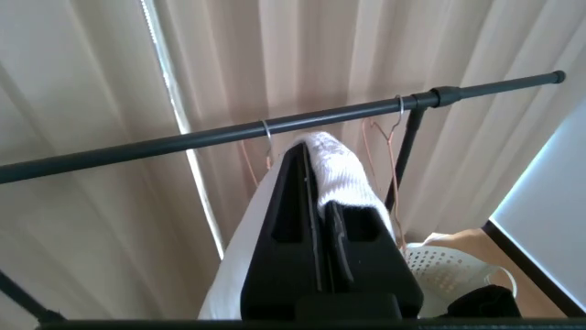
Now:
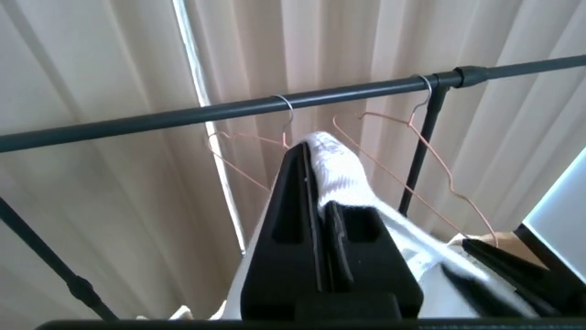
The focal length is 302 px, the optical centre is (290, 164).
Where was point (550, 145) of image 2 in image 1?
[512, 148]
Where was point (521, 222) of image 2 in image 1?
[488, 219]
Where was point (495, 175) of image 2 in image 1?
[464, 178]
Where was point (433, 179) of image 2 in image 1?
[408, 184]
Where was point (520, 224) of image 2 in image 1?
[487, 220]
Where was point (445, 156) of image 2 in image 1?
[418, 162]
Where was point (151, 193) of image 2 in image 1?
[127, 211]
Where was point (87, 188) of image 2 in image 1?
[56, 209]
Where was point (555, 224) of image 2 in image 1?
[517, 220]
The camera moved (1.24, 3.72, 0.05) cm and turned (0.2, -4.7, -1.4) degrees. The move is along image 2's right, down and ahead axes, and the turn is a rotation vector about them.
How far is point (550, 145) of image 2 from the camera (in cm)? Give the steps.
Same point in image 1: (512, 148)
Lens distortion: small
With the camera's turn undone = (512, 148) rotated by (-0.2, 4.7, 1.4) degrees = (553, 154)
Disparity in y = 154 - 145 = 9 px, too small to triangulate
Depth ≈ 115.3 cm
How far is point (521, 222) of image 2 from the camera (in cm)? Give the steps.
Same point in image 1: (488, 219)
Lens distortion: small
With the camera's turn undone = (488, 219) rotated by (-0.2, 4.7, 1.4) degrees = (524, 229)
Disparity in y = 229 - 222 = 7 px, too small to triangulate
Depth ≈ 157.4 cm
